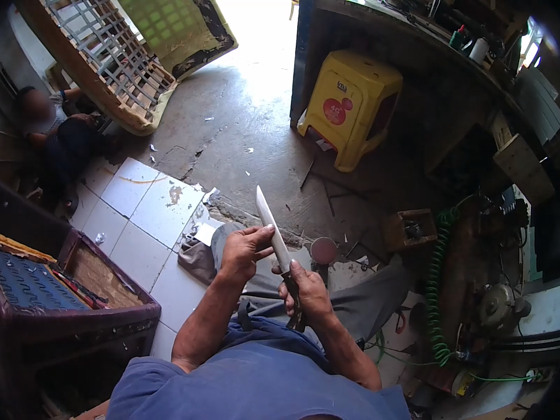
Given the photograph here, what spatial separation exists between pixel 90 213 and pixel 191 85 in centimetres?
105.8

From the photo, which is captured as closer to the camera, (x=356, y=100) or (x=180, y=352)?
(x=180, y=352)

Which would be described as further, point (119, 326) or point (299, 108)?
point (299, 108)

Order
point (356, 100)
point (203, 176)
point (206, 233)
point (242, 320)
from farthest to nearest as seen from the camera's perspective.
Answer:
point (203, 176) > point (206, 233) > point (356, 100) > point (242, 320)

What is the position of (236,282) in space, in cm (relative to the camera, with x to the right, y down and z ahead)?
(-7.5, 12.8, 36.0)

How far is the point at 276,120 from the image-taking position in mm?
1092

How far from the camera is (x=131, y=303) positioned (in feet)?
2.226

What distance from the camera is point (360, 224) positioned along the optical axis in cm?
92.0

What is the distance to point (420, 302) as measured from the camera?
2.571ft

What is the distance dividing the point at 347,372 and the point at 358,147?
2.684 feet

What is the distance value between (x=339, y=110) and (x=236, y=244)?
693mm

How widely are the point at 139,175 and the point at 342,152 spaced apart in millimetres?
999

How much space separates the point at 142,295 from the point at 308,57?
1185mm

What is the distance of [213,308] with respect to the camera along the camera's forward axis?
34.1 centimetres

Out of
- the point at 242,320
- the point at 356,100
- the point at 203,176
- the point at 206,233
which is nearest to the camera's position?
the point at 242,320

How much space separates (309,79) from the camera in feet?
2.616

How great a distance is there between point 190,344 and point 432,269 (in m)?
0.917

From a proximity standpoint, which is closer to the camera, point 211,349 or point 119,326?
point 211,349

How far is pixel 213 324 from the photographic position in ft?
1.107

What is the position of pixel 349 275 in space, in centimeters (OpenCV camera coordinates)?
(28.5, 26.2, 81.4)

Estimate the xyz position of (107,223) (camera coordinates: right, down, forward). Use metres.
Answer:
(-0.851, 0.062, 0.812)

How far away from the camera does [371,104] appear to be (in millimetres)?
652

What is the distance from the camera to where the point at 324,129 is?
0.906m
